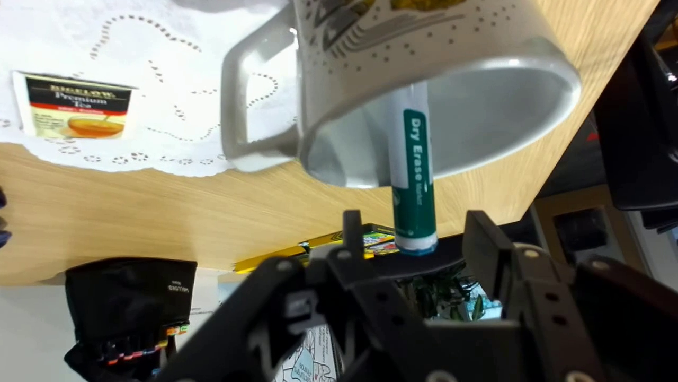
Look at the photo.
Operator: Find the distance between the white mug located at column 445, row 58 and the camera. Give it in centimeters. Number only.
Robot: 9.2
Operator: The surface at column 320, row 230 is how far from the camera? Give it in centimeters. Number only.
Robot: 69.2
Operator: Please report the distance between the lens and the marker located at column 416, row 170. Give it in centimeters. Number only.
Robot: 15.2
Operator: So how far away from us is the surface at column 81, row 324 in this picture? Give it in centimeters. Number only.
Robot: 59.6
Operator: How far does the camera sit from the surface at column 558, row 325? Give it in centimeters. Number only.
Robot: 8.6
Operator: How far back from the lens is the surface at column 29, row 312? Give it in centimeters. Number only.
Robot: 69.3
